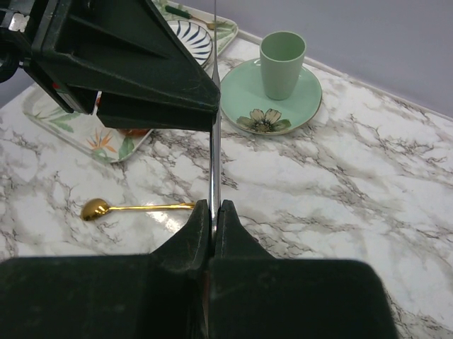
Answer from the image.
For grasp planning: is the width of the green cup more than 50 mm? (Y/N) Y
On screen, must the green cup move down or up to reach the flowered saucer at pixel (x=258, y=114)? down
